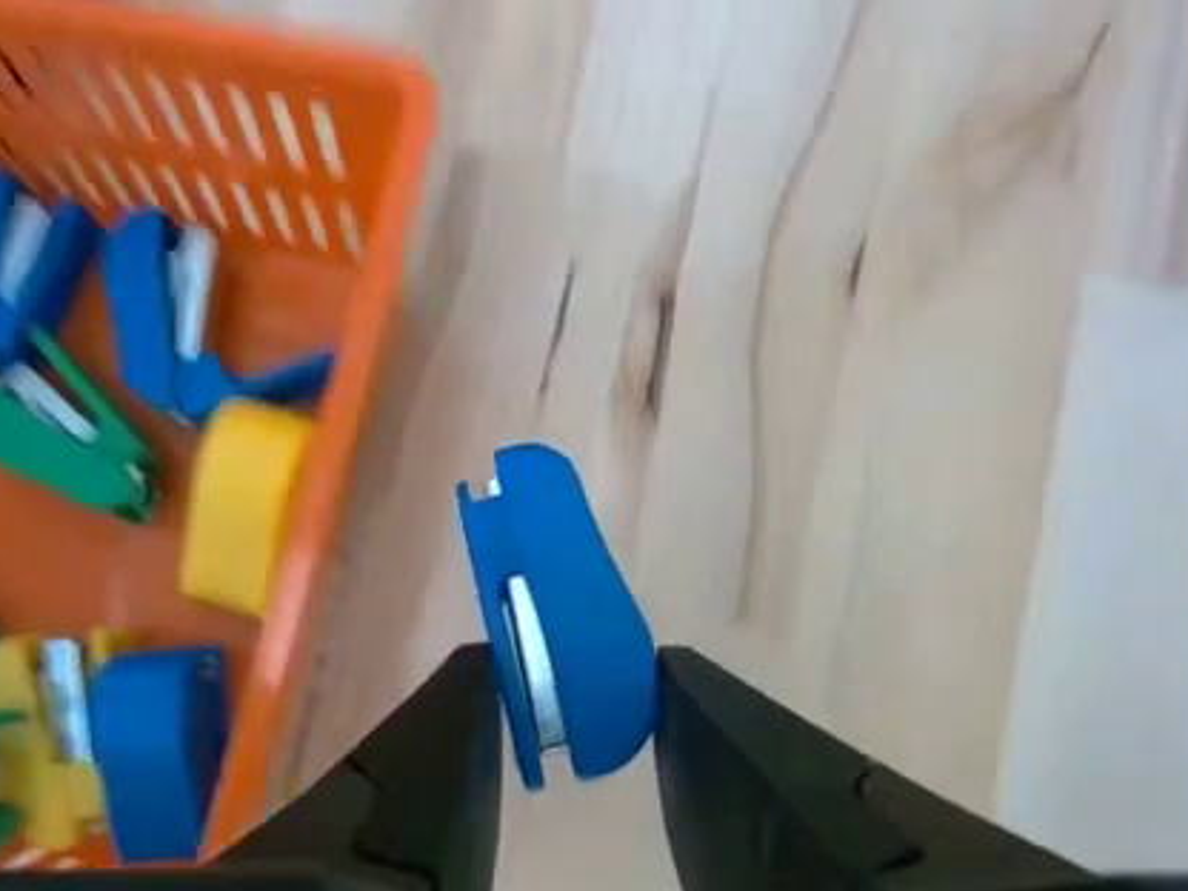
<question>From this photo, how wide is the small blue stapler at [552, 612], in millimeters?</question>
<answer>~17 mm.</answer>
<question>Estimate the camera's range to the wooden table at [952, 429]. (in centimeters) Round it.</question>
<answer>~18 cm.</answer>
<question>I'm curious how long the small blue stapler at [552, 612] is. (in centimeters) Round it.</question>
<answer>~4 cm.</answer>
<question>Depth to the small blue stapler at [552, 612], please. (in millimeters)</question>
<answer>~107 mm.</answer>
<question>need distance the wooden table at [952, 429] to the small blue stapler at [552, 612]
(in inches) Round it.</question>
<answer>~5 in.</answer>
